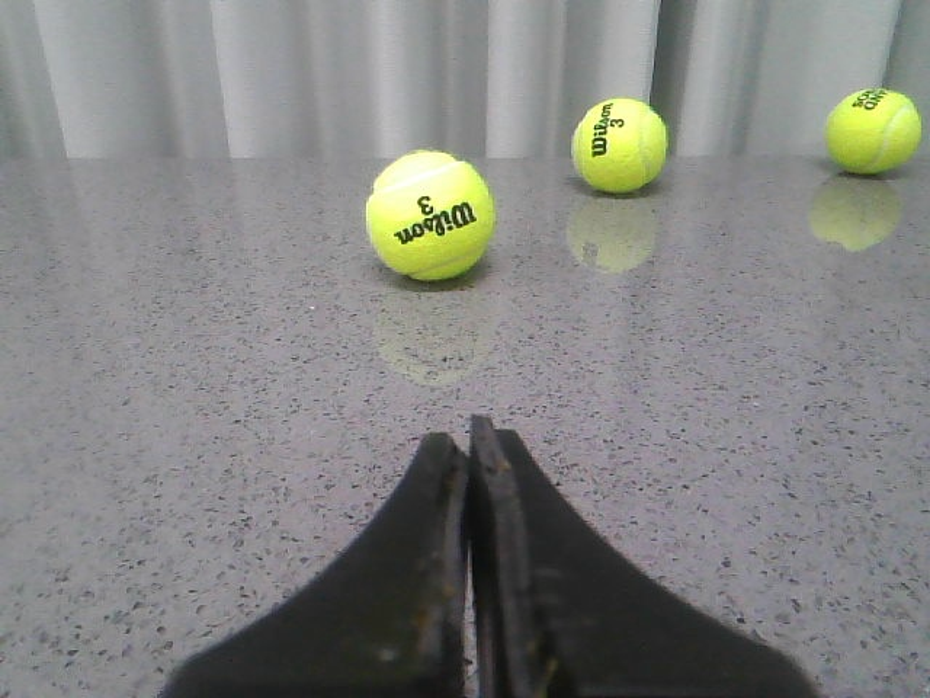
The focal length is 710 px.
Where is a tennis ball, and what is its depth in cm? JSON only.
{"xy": [430, 215], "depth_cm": 35.1}
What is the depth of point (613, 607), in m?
0.064
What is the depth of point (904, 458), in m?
0.246
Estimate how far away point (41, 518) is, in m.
0.220
